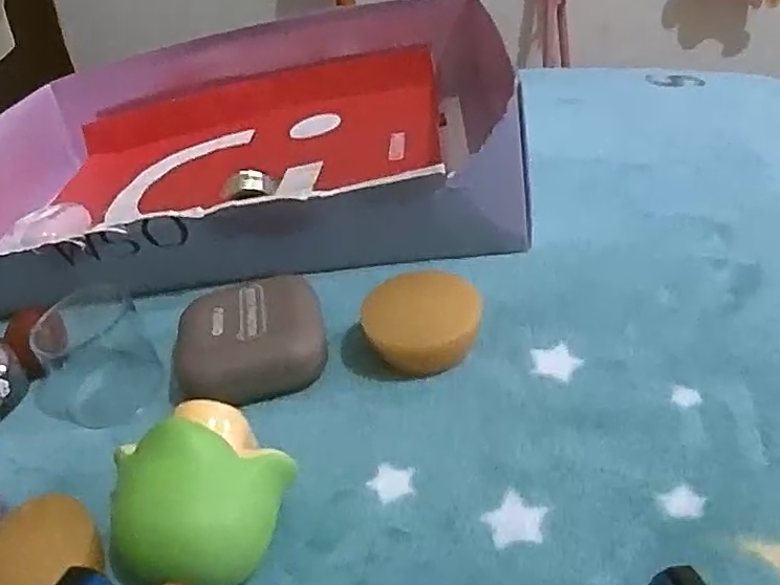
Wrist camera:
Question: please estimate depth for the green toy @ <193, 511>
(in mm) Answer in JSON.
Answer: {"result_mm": 136}

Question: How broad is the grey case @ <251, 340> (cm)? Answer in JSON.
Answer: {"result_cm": 4.9}

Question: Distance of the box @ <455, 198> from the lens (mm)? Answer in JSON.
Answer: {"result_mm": 217}

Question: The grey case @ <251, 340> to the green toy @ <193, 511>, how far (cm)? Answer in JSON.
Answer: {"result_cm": 7.2}

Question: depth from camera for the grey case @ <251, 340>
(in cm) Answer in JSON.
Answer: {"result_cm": 19.5}

